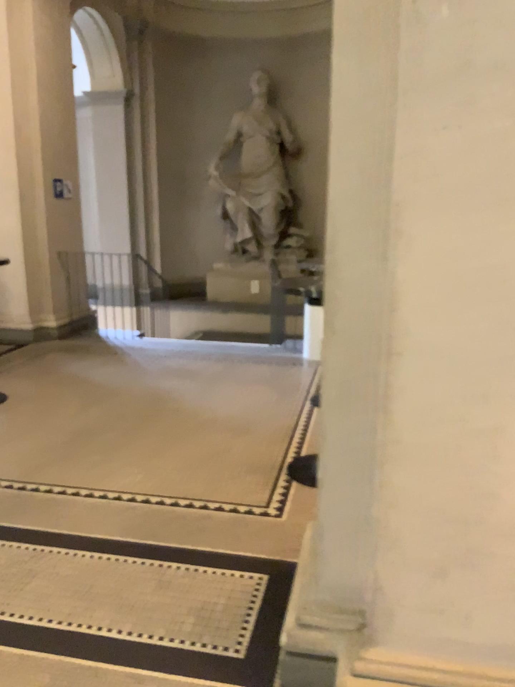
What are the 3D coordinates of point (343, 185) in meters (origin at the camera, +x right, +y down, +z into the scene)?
(0.23, -0.42, 1.55)

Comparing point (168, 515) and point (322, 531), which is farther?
point (168, 515)

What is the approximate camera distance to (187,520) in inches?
112

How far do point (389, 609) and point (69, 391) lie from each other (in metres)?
3.74

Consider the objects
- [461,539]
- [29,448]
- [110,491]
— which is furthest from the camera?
[29,448]

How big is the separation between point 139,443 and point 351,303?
8.30 feet

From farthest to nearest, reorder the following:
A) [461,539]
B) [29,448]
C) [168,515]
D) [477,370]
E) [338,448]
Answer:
[29,448], [168,515], [338,448], [461,539], [477,370]

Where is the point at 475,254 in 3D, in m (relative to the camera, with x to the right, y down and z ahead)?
(0.51, -0.20, 1.36)

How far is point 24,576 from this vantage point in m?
2.42

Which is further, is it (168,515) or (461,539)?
(168,515)

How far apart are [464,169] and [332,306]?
19.7 inches

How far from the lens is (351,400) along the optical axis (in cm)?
168

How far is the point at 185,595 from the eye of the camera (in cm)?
229

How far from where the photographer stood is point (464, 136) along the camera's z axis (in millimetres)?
1309

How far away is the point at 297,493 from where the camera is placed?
10.00 feet

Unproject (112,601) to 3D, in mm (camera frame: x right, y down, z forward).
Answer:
(-569, 1012, 2254)

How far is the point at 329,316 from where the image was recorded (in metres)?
1.64

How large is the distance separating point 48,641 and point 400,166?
197 centimetres

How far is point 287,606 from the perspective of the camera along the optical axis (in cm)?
199

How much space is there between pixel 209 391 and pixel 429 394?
3.48 meters

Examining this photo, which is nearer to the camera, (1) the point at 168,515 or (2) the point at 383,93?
(2) the point at 383,93

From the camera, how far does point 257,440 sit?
382cm

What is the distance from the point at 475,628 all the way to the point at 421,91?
4.53ft
